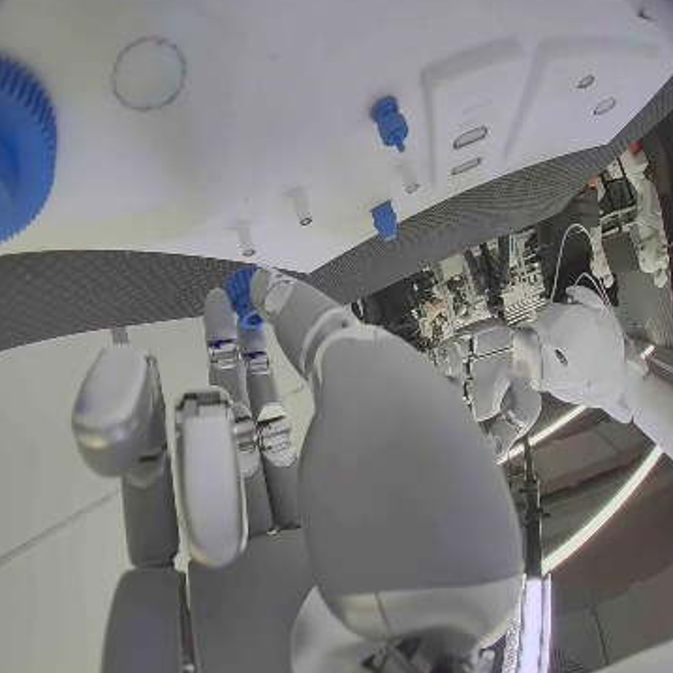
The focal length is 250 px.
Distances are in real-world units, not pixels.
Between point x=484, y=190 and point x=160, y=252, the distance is 0.329 m.
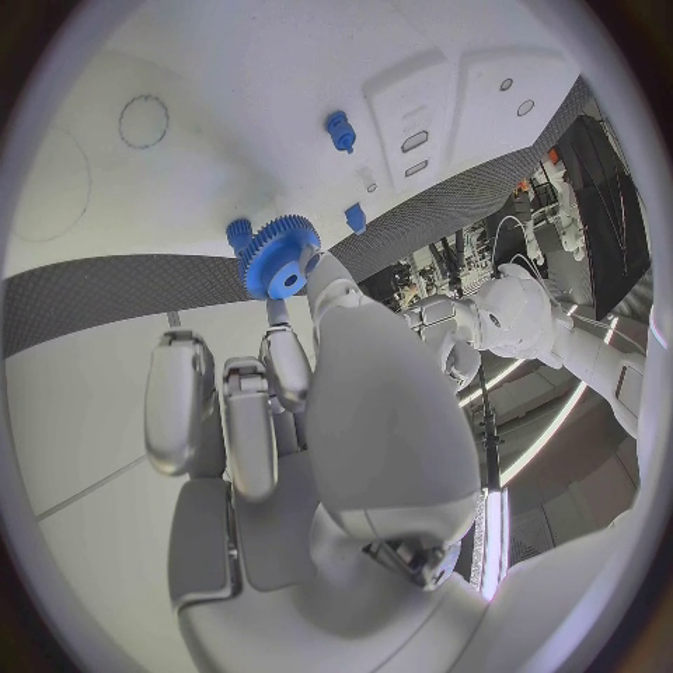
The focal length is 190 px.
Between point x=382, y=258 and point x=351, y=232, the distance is 0.251 m.
